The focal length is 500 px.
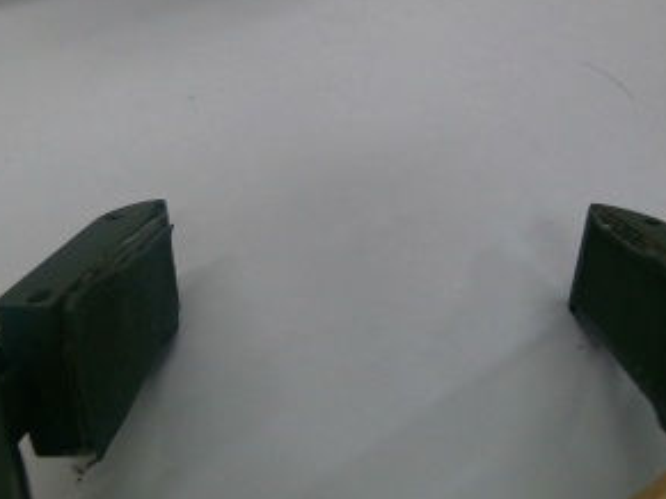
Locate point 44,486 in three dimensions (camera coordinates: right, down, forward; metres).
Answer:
(-0.049, 0.040, 0.085)

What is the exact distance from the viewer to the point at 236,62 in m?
0.147

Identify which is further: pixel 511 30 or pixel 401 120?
pixel 511 30

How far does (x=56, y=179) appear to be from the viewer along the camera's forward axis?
0.123 meters

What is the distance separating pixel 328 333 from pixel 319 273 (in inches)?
0.55

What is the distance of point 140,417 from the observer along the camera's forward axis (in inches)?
3.64

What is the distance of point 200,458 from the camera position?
89 mm

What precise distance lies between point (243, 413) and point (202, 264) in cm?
3.4

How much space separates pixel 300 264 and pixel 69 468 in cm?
5.7

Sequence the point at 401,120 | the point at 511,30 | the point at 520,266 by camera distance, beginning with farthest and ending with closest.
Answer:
the point at 511,30 → the point at 401,120 → the point at 520,266

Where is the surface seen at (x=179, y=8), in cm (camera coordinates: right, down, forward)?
(-5.0, -7.9, 16.2)

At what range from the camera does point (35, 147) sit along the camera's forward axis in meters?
0.129

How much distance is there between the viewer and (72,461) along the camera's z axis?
8.7cm

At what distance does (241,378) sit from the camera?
9.6cm

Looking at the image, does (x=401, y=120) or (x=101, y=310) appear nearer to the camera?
(x=101, y=310)

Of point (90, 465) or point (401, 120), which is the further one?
point (401, 120)

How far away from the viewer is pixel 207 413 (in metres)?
0.093

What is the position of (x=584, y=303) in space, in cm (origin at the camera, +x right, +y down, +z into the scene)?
(5.0, 1.1, 9.7)

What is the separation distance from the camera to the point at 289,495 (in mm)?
85

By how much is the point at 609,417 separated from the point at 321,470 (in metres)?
0.055

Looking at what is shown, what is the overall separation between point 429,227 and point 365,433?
1.91 inches

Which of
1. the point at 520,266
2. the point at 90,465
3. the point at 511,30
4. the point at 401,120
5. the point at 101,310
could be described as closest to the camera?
the point at 101,310

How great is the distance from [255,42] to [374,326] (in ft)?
0.327
